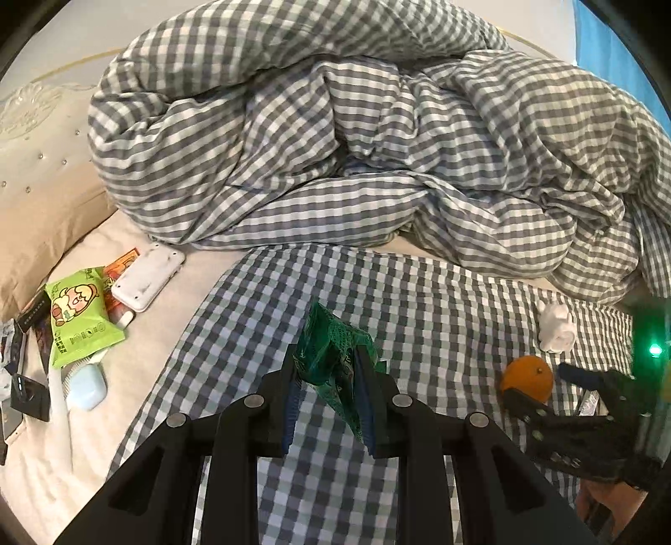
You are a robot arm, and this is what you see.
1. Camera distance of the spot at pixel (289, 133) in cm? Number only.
24.8
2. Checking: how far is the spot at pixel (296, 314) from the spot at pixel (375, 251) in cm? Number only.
12.9
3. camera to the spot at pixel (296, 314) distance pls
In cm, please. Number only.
25.8
